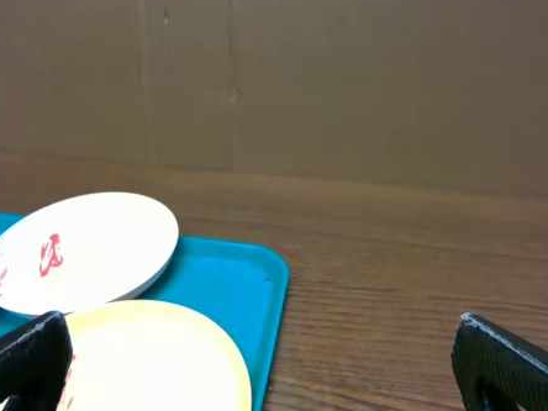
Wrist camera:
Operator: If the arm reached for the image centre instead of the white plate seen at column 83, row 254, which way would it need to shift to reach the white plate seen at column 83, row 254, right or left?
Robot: left
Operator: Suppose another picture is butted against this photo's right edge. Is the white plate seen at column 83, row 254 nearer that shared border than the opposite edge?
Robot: no
